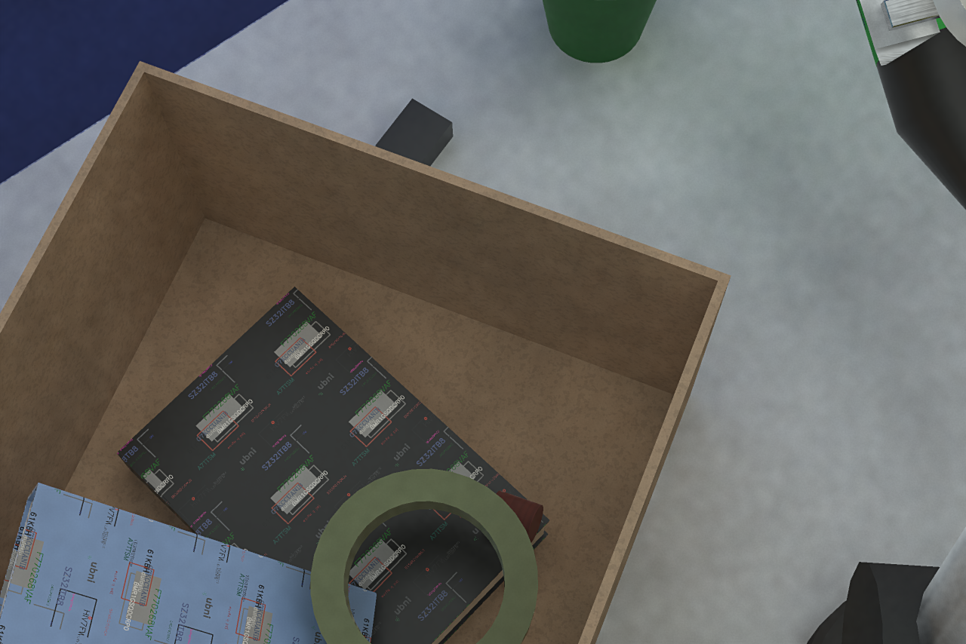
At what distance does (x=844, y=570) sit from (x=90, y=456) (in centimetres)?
41.1

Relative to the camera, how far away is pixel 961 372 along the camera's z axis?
885mm

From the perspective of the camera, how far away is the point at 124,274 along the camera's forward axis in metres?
0.834

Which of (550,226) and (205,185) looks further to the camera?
(205,185)

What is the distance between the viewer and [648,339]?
821 millimetres

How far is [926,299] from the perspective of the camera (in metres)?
0.901

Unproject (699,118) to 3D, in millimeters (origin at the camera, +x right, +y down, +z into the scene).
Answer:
(128, -121, 945)

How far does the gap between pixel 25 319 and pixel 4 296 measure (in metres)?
0.182

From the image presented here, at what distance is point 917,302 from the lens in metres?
0.901

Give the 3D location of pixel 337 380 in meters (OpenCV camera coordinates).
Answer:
(-0.078, 0.031, 0.852)

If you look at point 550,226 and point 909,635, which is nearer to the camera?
point 909,635

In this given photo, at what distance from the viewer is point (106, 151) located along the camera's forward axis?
29.84 inches

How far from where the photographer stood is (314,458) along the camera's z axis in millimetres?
837

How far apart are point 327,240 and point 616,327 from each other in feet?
0.557

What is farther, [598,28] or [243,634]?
[598,28]

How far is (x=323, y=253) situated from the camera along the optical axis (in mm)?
896

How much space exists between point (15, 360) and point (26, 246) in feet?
0.627
